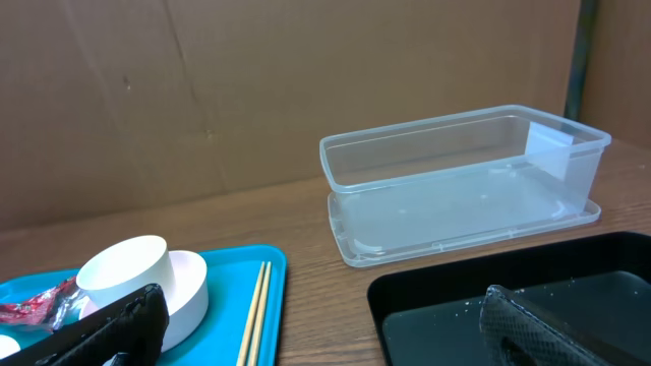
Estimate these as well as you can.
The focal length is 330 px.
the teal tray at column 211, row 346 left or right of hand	left
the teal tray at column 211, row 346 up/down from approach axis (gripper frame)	20.3 centimetres down
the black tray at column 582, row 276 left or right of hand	right
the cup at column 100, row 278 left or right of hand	left
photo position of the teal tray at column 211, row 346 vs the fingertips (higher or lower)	lower
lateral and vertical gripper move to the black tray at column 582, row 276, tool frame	25.4 centimetres right, 14.7 centimetres down
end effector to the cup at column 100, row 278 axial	16.5 centimetres
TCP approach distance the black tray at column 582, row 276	18.4 centimetres
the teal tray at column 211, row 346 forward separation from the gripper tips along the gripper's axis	14.9 centimetres
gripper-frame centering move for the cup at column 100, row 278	20.7 centimetres left, 13.6 centimetres down
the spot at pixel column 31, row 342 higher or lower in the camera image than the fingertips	lower
